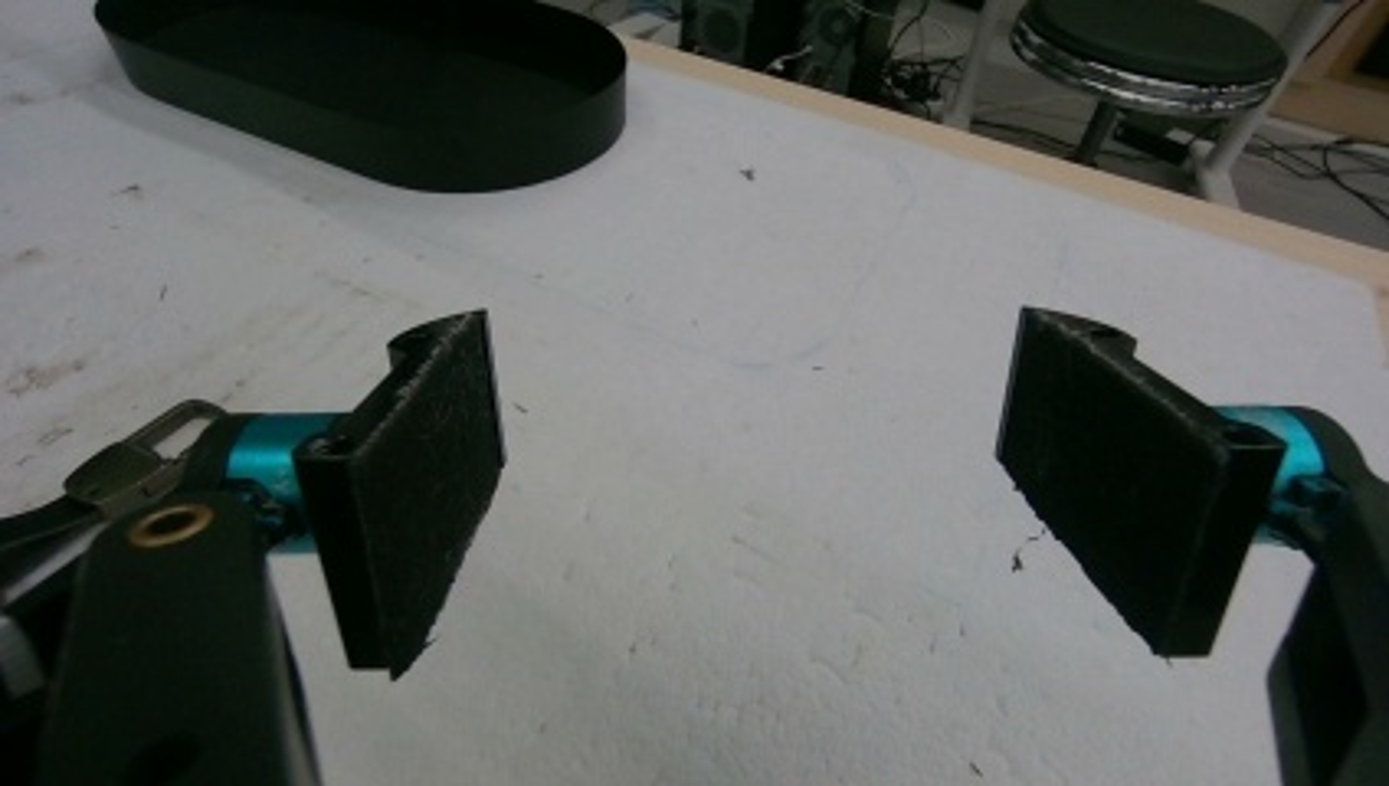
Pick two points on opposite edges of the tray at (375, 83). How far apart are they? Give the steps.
Real size ≈ 24.3 cm
Opposite edges: (152, 96), (624, 96)
Size in the image = 624 - 152 = 472 px
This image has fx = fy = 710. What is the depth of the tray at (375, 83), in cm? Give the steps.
Depth = focal length · real size / size in the image = 710 · 24.3 / 472 = 36.6 cm
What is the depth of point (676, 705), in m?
0.170
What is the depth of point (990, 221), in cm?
32.8
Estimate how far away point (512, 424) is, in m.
0.229
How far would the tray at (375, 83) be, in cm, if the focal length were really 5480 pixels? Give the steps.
Depth = focal length · real size / size in the image = 5480 · 24.3 / 472 = 282.1 cm
